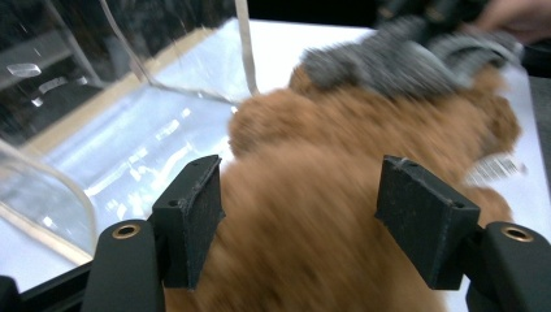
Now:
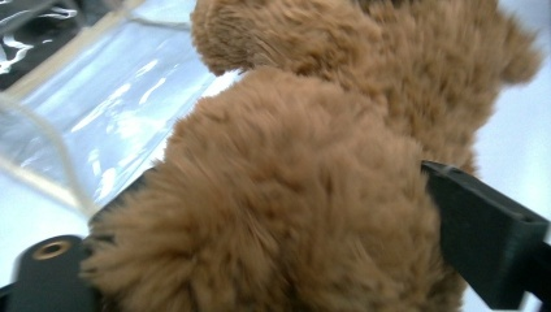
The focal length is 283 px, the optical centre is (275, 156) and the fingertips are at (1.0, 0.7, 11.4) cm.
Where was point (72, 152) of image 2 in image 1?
[95, 207]
